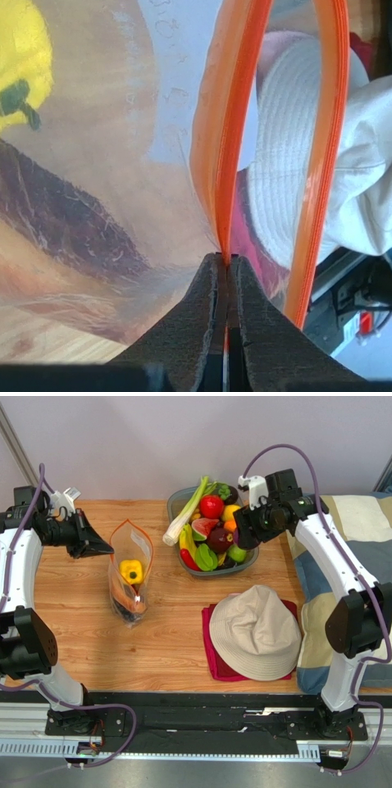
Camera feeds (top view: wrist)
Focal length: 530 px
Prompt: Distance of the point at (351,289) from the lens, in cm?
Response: Approximately 73.8 cm.

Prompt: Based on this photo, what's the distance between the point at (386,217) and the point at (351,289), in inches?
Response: Approximately 9.7 in.

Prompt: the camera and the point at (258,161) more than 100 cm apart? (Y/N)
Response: N.

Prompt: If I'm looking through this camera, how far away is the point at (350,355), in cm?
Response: Approximately 78.9 cm.

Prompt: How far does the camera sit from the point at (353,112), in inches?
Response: Approximately 18.4 in.

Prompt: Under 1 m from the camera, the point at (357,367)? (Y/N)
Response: Y.

